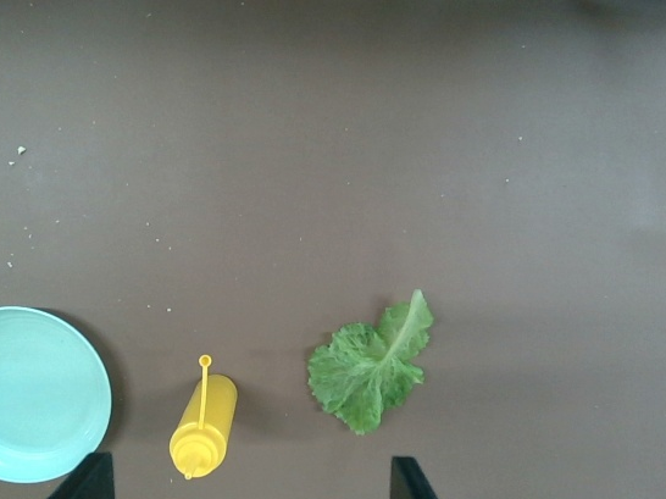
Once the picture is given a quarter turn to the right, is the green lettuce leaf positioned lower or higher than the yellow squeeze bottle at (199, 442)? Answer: lower
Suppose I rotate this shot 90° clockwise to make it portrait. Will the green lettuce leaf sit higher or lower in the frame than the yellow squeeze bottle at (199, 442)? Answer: lower
